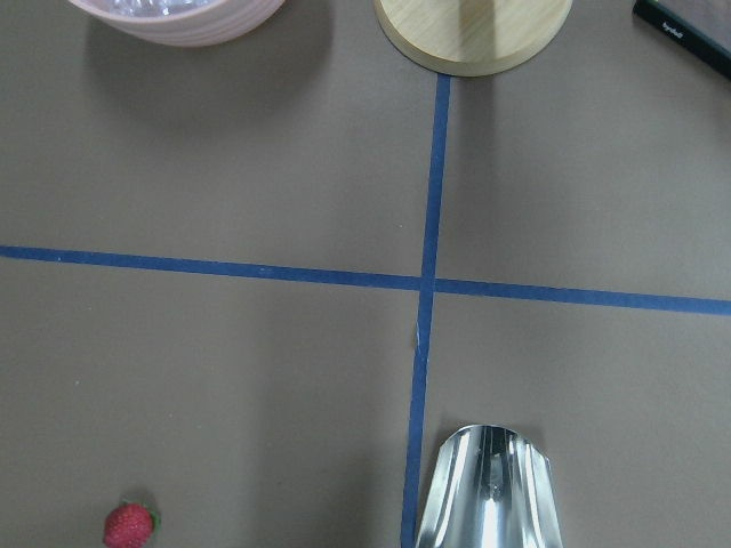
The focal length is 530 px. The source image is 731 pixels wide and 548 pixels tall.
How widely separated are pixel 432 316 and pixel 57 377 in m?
0.290

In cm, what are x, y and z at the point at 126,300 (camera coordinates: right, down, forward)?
(-18.5, 2.2, 40.5)

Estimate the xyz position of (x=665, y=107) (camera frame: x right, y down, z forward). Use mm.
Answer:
(212, -117, 375)

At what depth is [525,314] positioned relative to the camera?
371mm

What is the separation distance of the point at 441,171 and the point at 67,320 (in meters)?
0.308

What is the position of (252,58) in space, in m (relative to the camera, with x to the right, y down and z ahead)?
(-0.089, -0.167, 0.413)

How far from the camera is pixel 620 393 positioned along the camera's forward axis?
0.360 m

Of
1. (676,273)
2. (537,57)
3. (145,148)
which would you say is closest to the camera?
(676,273)

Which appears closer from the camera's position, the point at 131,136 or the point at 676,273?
the point at 676,273

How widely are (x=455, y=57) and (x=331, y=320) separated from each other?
211 mm

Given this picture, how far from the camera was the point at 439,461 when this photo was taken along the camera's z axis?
36.0 centimetres

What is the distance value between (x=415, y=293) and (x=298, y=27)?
22.6 centimetres

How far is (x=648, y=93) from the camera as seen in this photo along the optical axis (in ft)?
1.238

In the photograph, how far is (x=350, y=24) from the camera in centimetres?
40.7

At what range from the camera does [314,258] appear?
0.392 meters

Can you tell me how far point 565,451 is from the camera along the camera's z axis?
36.0 cm

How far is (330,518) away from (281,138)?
0.281 meters

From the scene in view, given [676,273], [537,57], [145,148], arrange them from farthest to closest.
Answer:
[145,148]
[537,57]
[676,273]

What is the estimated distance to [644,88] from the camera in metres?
0.378

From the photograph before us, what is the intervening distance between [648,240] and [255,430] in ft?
1.016

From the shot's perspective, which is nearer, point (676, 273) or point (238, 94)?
point (676, 273)

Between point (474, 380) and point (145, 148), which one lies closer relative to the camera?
point (474, 380)

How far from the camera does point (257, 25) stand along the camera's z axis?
37.7 centimetres
